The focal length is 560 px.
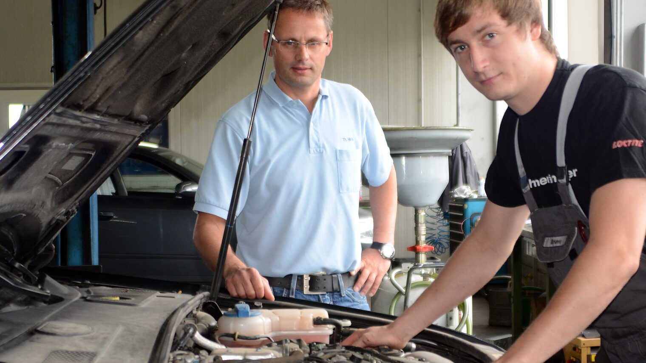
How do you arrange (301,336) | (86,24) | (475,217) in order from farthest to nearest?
(475,217), (86,24), (301,336)

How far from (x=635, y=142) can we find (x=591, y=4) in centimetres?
317

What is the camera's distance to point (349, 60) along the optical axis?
804cm

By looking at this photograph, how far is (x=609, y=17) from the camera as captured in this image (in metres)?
3.41

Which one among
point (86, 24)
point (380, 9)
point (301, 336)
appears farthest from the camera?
point (380, 9)

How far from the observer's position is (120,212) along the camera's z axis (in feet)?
14.0

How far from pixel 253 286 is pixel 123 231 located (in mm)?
2997

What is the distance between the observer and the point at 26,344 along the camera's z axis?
1015mm

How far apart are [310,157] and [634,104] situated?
1.01 m

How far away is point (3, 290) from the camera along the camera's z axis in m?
1.21

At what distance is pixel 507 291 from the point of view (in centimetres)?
477

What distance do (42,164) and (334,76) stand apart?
7049mm

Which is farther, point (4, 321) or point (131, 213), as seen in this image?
point (131, 213)

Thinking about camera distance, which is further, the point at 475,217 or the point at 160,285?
the point at 475,217

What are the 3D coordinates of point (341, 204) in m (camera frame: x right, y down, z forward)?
(0.06, 0.08, 1.86)

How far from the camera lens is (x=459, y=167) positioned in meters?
6.71

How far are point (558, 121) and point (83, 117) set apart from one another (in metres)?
0.98

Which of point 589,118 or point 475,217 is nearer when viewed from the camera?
point 589,118

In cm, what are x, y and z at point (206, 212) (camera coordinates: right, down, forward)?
(-38, 10, 183)

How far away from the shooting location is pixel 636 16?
3242 mm

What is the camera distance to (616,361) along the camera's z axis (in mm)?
1265

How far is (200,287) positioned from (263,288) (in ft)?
0.80

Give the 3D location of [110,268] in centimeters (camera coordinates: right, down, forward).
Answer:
(-159, 65, 423)
